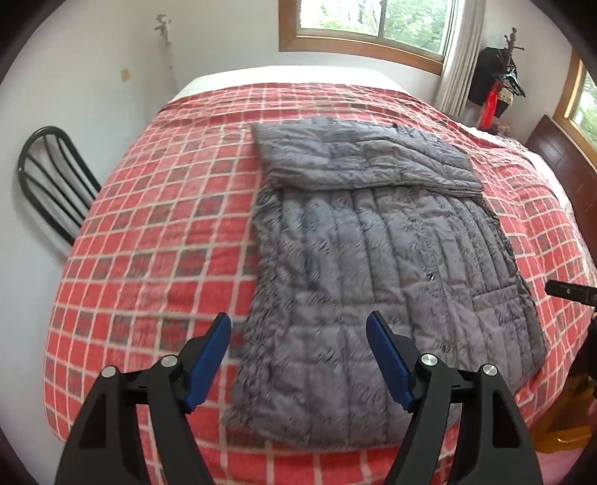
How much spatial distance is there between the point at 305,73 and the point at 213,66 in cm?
112.9

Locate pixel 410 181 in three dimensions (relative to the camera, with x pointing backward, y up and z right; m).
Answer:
(-0.327, 0.118, 0.184)

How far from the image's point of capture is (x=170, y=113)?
1.933 ft

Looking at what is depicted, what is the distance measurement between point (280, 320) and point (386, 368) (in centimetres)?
15.7

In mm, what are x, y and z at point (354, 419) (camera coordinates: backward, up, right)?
(-172, -157, 54)

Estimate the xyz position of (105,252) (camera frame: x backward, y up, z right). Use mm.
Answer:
(-304, 2, -343)

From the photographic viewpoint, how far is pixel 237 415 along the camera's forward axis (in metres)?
0.176

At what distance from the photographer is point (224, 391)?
206 millimetres

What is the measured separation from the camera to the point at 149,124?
1.850 ft

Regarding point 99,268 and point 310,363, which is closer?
point 310,363

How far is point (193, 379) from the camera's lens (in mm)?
69

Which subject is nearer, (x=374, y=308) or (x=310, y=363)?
(x=310, y=363)

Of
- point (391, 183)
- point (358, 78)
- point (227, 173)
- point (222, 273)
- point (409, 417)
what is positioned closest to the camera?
point (409, 417)

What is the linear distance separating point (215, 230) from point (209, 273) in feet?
0.229

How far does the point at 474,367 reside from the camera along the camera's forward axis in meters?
0.187

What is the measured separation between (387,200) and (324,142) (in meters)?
0.150

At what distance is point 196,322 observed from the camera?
24.8 cm

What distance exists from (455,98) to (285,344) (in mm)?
2392

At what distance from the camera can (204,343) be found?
0.289 ft

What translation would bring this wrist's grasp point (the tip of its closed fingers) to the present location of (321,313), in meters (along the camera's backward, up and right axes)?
(-0.104, -0.028, 0.026)

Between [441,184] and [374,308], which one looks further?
[441,184]

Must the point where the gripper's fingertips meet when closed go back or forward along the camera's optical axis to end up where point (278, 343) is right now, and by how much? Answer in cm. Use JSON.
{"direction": "forward", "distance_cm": 8.6}

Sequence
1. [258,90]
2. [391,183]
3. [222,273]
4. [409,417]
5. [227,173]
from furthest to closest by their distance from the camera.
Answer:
1. [258,90]
2. [227,173]
3. [391,183]
4. [222,273]
5. [409,417]

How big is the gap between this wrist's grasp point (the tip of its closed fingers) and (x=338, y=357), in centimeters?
11.0

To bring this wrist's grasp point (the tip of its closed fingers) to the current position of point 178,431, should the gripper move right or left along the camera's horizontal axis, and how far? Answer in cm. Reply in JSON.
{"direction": "left", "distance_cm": 3.4}

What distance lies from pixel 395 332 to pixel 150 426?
1.022 ft

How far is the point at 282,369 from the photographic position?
201 mm
